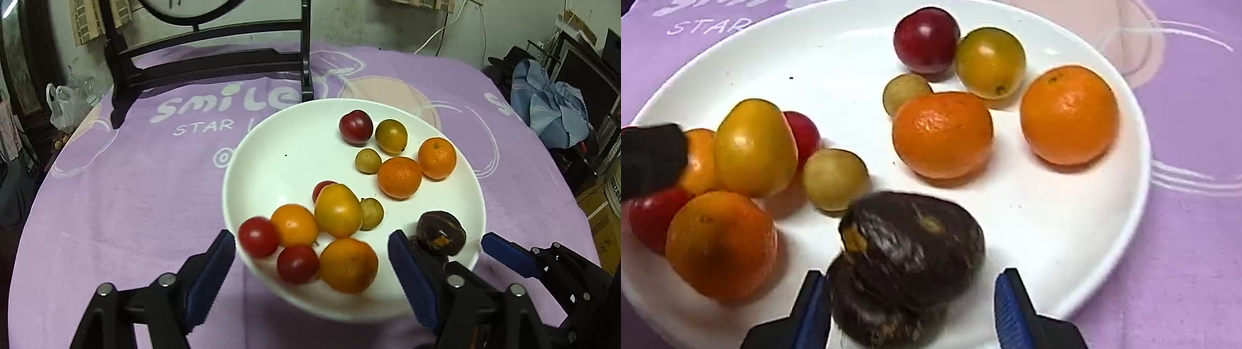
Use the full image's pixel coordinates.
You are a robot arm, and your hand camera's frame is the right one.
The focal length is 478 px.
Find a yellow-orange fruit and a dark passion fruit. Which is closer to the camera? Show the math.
Yellow-orange fruit: at (754, 147), depth ≈ 18.0 cm
Dark passion fruit: at (911, 250), depth ≈ 13.3 cm
Depths: 13.3 < 18.0
Answer: dark passion fruit
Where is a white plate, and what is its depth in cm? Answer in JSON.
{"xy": [1101, 215], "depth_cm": 17.7}
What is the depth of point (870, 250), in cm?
13.4
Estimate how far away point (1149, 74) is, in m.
0.256
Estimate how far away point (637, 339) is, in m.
0.171
